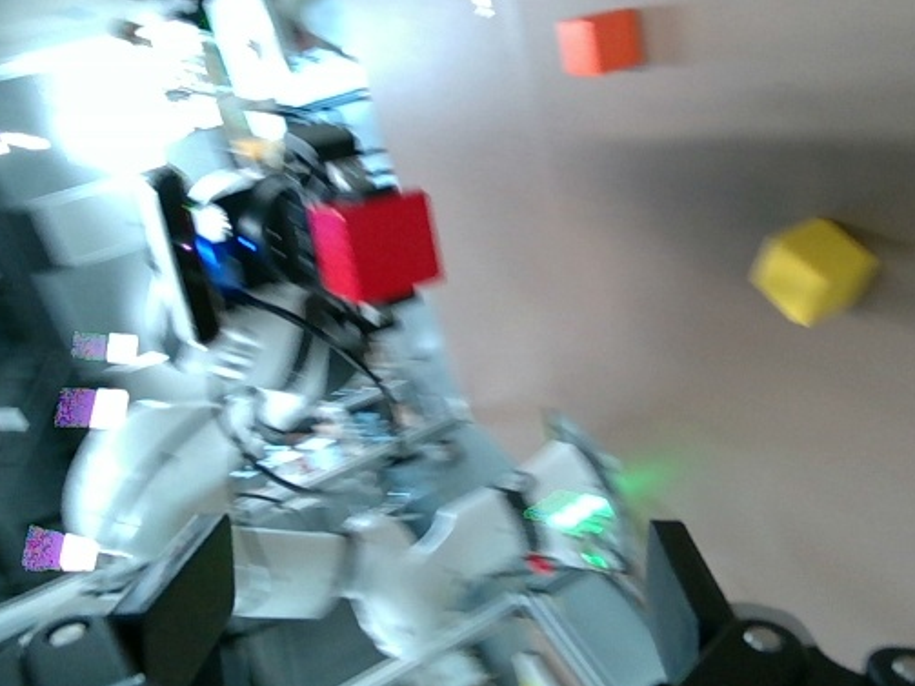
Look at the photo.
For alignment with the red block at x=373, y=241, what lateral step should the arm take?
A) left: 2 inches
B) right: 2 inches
A

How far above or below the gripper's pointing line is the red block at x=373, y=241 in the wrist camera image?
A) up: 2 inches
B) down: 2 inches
A

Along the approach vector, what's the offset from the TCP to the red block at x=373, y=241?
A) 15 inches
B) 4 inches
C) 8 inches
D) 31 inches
C

